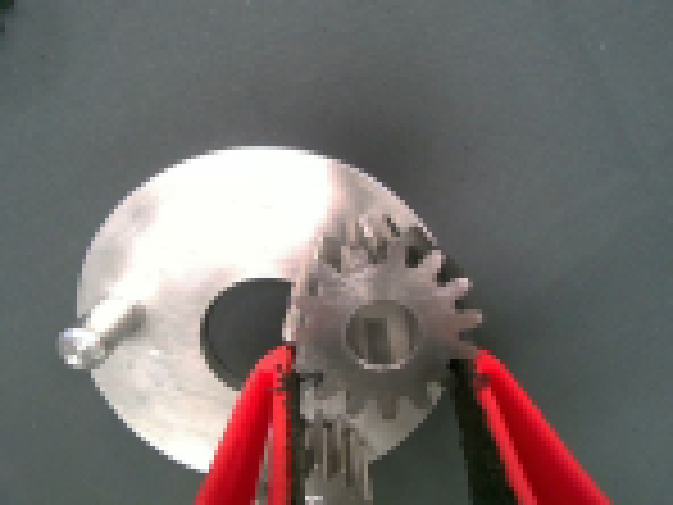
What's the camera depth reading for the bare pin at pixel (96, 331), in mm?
118 mm
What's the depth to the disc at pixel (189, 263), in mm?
136 mm
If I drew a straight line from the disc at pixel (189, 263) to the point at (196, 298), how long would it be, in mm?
13 mm
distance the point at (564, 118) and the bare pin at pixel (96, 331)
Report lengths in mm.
161 mm
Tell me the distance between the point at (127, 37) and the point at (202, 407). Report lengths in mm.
130 mm
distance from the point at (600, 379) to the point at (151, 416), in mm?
182 mm
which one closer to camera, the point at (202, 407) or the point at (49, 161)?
the point at (49, 161)
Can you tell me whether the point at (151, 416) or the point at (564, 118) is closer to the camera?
the point at (564, 118)
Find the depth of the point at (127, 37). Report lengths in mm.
121 mm
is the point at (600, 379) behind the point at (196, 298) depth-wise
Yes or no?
yes
